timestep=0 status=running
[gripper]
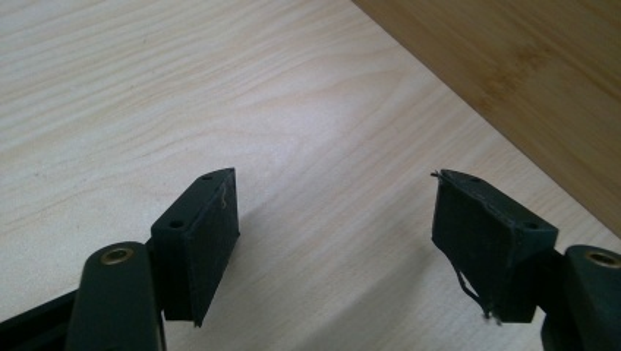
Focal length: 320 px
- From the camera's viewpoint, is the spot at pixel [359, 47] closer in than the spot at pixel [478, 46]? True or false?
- False
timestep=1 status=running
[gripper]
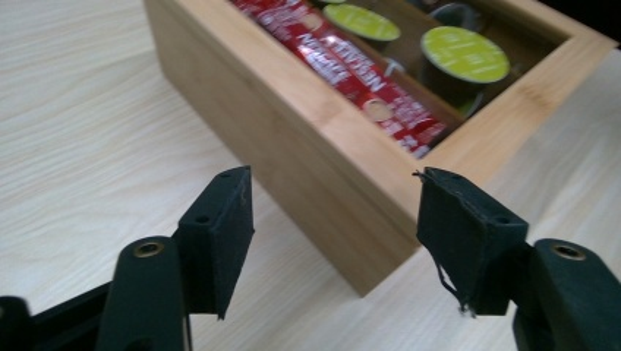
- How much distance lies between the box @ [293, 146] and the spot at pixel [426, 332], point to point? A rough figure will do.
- The actual distance between the box @ [293, 146] and the spot at pixel [426, 332] is close to 13cm.
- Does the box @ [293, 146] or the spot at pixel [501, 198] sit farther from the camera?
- Between the box @ [293, 146] and the spot at pixel [501, 198], the greater distance from the camera belongs to the spot at pixel [501, 198].
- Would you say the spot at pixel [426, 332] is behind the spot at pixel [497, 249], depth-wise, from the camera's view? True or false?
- True
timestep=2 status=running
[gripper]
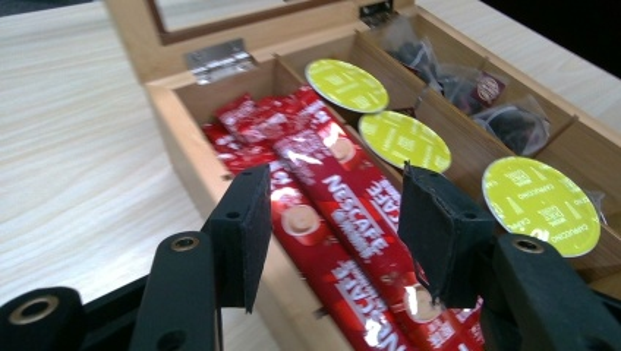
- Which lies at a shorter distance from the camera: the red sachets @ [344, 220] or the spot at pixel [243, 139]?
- Of the red sachets @ [344, 220] and the spot at pixel [243, 139], the lower depth value goes to the red sachets @ [344, 220].
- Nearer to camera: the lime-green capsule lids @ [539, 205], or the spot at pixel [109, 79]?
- In the depth comparison of the lime-green capsule lids @ [539, 205] and the spot at pixel [109, 79], the closer one is the lime-green capsule lids @ [539, 205].
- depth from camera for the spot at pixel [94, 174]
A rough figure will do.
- The camera is separated from the spot at pixel [94, 174] by 22cm.
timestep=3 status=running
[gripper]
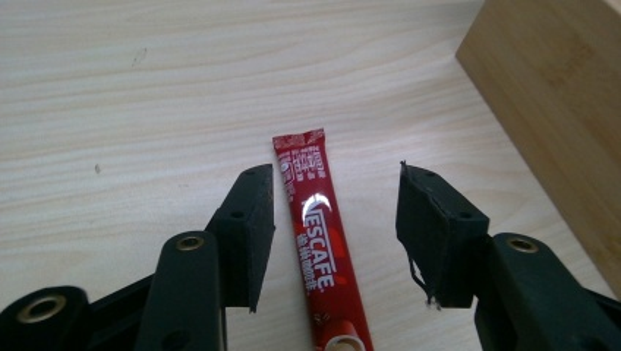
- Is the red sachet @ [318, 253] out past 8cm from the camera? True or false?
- True
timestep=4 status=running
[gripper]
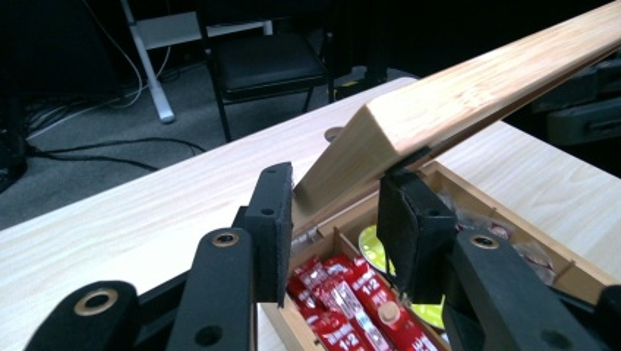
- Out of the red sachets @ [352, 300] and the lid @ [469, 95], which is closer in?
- In the depth comparison of the red sachets @ [352, 300] and the lid @ [469, 95], the closer one is the lid.
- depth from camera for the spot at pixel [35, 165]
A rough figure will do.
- The range from the camera to the spot at pixel [35, 165] is 143cm.
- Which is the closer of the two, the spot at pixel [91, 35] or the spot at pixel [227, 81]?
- In the comparison between the spot at pixel [91, 35] and the spot at pixel [227, 81], the closer to the camera is the spot at pixel [227, 81].
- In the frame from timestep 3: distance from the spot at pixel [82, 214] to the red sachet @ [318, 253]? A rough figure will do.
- The 3D distance between the spot at pixel [82, 214] and the red sachet @ [318, 253] comes to 11cm.
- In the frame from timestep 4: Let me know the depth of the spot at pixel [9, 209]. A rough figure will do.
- Relative to the camera, the spot at pixel [9, 209] sits at a depth of 124cm.
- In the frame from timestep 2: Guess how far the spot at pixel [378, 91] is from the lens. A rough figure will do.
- The estimated depth of the spot at pixel [378, 91] from the camera is 20cm.
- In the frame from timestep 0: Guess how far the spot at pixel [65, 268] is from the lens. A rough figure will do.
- The distance between the lens and the spot at pixel [65, 268] is 10cm.
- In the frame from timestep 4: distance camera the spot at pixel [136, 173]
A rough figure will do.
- The spot at pixel [136, 173] sits 140cm from the camera.
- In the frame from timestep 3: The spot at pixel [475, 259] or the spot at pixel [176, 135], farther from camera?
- Out of the spot at pixel [475, 259] and the spot at pixel [176, 135], the one further from the camera is the spot at pixel [176, 135].
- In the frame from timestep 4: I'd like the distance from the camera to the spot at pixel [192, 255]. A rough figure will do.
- Measured from the camera, the spot at pixel [192, 255] is 35cm away.
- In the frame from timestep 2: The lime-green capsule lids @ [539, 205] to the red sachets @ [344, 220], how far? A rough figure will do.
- As the crow flies, the lime-green capsule lids @ [539, 205] to the red sachets @ [344, 220] is 9cm.
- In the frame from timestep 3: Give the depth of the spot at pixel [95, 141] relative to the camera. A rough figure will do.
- Measured from the camera, the spot at pixel [95, 141] is 17cm away.
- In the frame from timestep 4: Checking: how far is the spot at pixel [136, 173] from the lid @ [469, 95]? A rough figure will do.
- Between the spot at pixel [136, 173] and the lid @ [469, 95], the distance is 155cm.
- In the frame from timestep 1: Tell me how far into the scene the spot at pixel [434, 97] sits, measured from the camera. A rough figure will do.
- Seen from the camera, the spot at pixel [434, 97] lies at a depth of 17cm.
